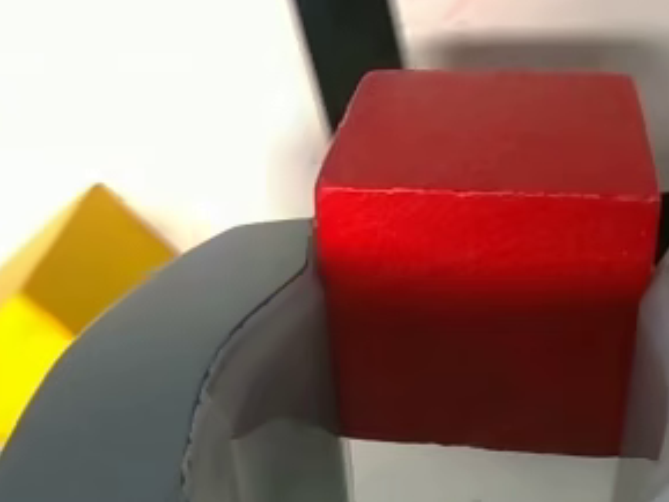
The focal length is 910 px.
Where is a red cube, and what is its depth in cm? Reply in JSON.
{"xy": [489, 248], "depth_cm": 10.4}
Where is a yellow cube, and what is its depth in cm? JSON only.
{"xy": [35, 325], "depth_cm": 16.4}
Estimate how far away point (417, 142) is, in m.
0.112
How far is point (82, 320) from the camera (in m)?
0.169
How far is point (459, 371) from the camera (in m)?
0.114
